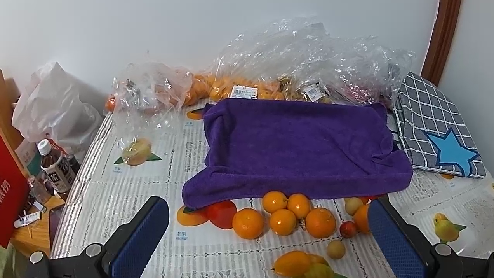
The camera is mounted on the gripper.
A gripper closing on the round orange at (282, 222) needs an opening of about 3 cm.
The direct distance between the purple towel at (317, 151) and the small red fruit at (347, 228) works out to 17 cm.
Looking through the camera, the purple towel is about 43 cm away.
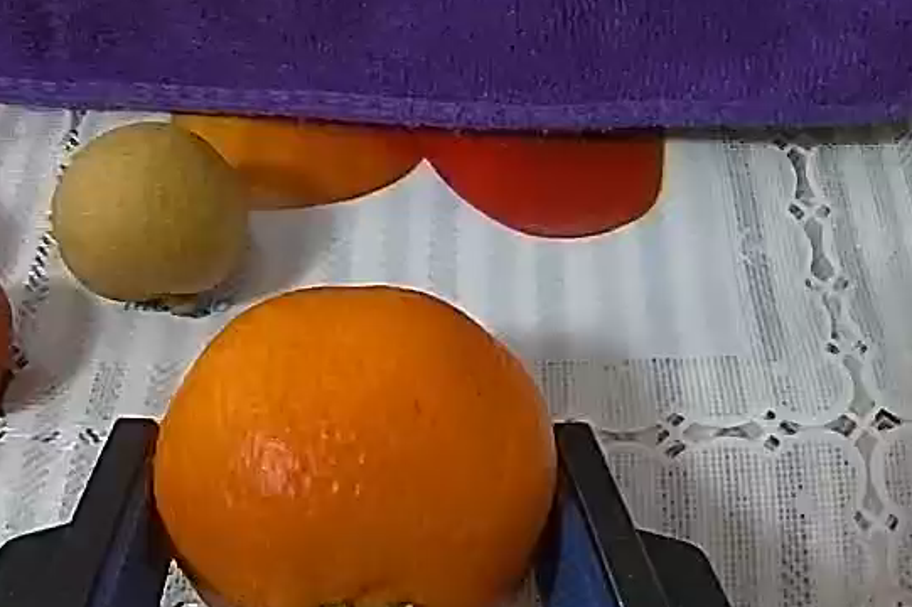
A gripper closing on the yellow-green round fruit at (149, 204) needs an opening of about 3 cm.
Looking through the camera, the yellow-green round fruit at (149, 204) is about 14 cm away.
